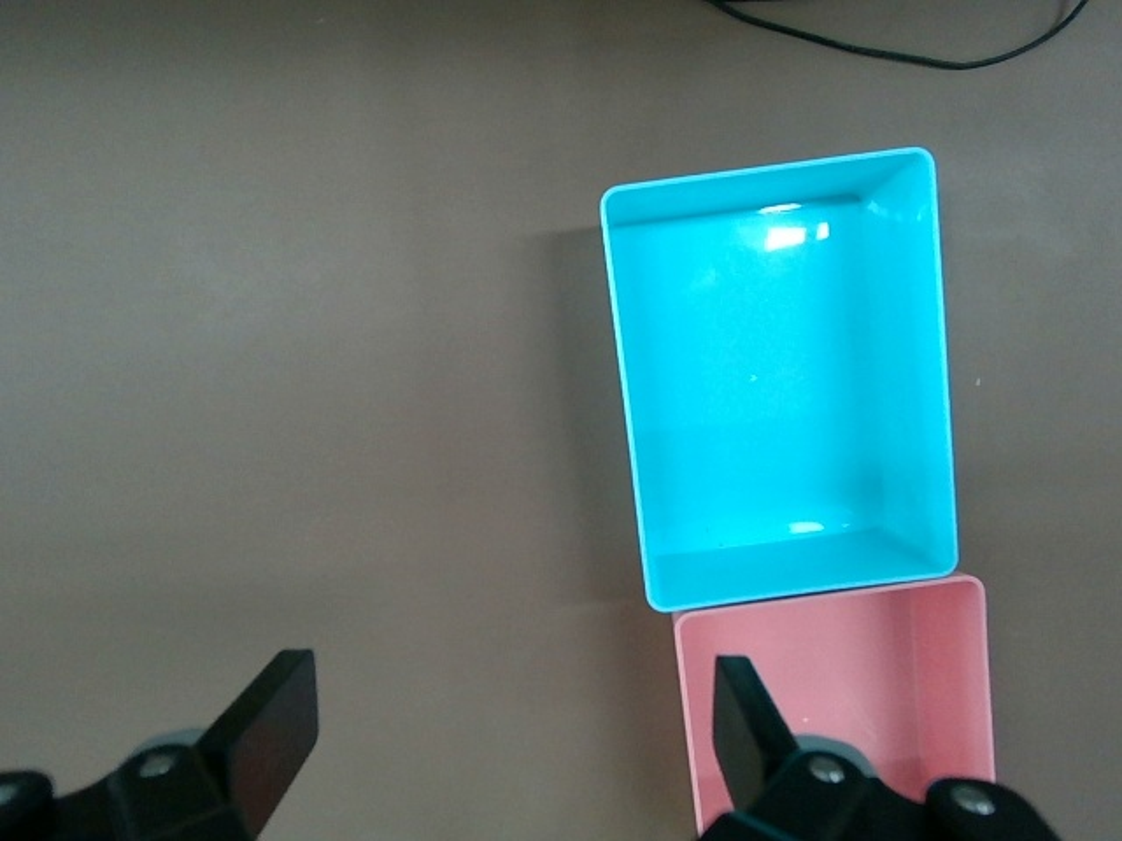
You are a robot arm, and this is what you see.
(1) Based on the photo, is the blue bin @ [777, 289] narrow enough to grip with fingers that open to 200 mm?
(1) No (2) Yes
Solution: 1
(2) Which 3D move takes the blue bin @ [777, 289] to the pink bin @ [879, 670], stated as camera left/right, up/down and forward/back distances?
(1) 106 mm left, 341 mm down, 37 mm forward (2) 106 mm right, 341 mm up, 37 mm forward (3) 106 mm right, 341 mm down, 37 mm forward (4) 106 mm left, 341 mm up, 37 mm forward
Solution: 3
